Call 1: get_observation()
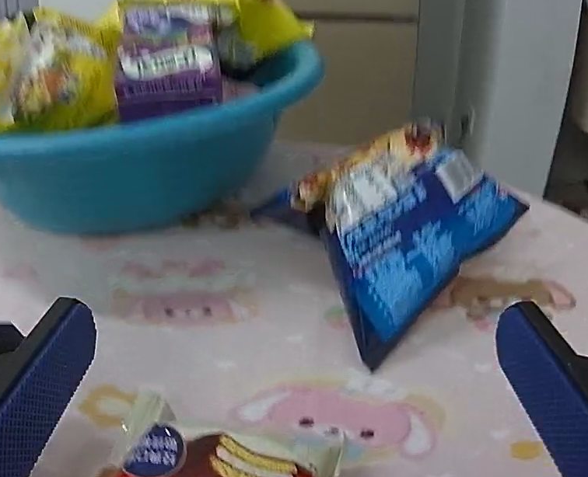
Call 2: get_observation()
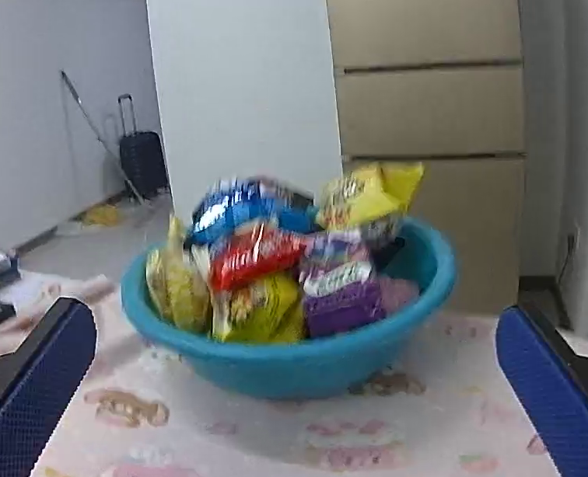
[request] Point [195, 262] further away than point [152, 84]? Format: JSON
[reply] {"answer": false}
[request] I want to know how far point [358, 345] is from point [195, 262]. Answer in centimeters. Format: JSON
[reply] {"answer_cm": 17.2}
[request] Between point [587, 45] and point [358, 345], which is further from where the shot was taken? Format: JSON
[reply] {"answer": "point [587, 45]"}
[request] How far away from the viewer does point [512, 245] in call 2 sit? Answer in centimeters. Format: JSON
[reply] {"answer_cm": 127.3}
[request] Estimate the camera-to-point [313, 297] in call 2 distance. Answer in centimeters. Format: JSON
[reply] {"answer_cm": 38.3}
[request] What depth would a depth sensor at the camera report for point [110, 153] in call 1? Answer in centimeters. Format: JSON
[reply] {"answer_cm": 22.9}
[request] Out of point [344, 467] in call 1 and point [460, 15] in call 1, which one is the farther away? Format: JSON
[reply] {"answer": "point [460, 15] in call 1"}
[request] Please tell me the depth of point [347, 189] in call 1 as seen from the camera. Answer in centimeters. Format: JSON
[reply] {"answer_cm": 23.6}
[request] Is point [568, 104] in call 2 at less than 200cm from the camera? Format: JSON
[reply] {"answer": true}
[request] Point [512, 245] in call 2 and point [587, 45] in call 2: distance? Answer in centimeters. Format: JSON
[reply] {"answer_cm": 65.5}
